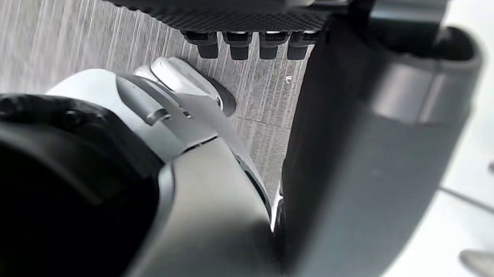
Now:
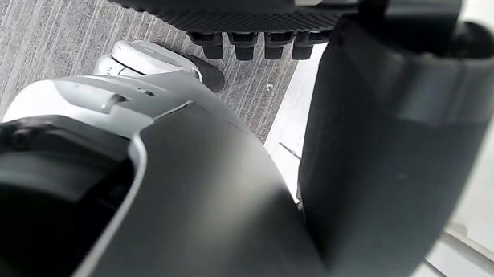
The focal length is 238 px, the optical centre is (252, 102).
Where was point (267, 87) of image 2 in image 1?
[286, 80]
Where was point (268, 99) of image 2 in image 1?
[289, 92]
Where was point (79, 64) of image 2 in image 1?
hidden
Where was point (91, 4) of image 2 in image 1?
[107, 28]
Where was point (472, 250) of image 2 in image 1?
out of view
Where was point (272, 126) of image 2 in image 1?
hidden
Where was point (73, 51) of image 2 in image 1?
hidden
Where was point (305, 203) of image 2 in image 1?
on the gripper
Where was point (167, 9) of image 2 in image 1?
on the gripper
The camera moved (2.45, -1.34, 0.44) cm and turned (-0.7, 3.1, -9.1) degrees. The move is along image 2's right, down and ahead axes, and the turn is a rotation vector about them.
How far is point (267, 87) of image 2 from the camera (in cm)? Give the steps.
In image 1: (286, 80)
Lens distortion: small
Corrected for the turn = (286, 80) rotated by (0.7, -3.1, 9.1) degrees = (276, 82)
Parallax in x = 276 - 267 = 9 px, too small to triangulate
Estimated depth ~ 61.9 cm
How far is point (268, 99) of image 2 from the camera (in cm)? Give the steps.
In image 1: (289, 92)
Lens distortion: small
Corrected for the turn = (289, 92) rotated by (0.7, -3.1, 9.1) degrees = (277, 94)
Parallax in x = 277 - 268 = 9 px, too small to triangulate
Estimated depth ~ 62.2 cm
